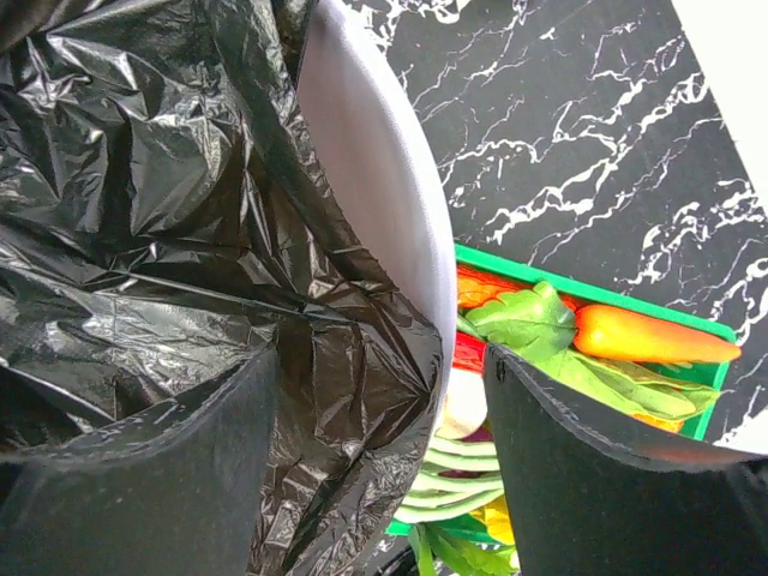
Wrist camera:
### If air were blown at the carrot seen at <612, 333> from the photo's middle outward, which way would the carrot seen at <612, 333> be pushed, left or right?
right

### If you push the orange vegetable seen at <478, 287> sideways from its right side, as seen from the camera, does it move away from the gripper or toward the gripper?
toward the gripper

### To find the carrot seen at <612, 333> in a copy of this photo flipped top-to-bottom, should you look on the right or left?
right

